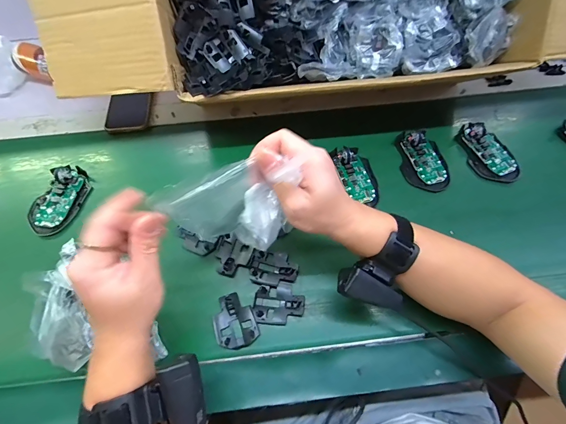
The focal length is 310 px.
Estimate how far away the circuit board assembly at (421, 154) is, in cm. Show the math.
Endpoints: (409, 130), (439, 183)
Real span ≈ 10.0 cm
Span in pixels = √((439 − 409)² + (183 − 130)²) = 61 px
Depth = focal length × real span ÷ span in pixels = 310 × 10.0 ÷ 61 = 50.8 cm
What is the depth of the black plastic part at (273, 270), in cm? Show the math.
Endpoints: (248, 267), (298, 267)
Real span ≈ 7.0 cm
Span in pixels = 298 − 248 = 50 px
Depth = focal length × real span ÷ span in pixels = 310 × 7.0 ÷ 50 = 43.4 cm
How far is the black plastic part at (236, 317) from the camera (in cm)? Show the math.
Endpoints: (225, 295), (242, 347)
Real span ≈ 7.2 cm
Span in pixels = √((242 − 225)² + (347 − 295)²) = 55 px
Depth = focal length × real span ÷ span in pixels = 310 × 7.2 ÷ 55 = 40.6 cm
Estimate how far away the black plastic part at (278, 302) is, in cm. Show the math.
Endpoints: (252, 305), (305, 305)
Real span ≈ 7.0 cm
Span in pixels = 305 − 252 = 53 px
Depth = focal length × real span ÷ span in pixels = 310 × 7.0 ÷ 53 = 40.9 cm
